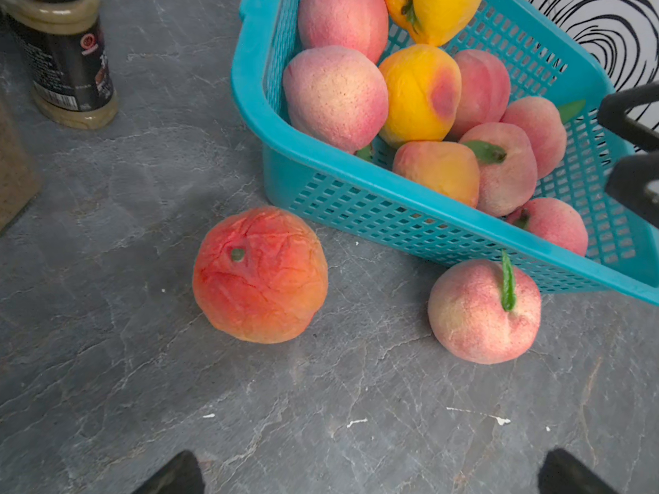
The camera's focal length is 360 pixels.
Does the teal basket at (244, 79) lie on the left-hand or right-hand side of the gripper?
Left.
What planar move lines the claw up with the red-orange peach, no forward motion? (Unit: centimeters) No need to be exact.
5 cm to the left, 1 cm up.
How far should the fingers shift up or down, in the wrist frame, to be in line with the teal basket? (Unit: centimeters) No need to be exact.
8 cm up.
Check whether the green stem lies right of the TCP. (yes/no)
Yes.
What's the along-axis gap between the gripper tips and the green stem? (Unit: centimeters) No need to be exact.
Around 15 cm.
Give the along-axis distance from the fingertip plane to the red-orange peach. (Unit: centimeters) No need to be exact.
Around 9 cm.
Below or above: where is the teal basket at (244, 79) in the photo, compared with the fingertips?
Above.
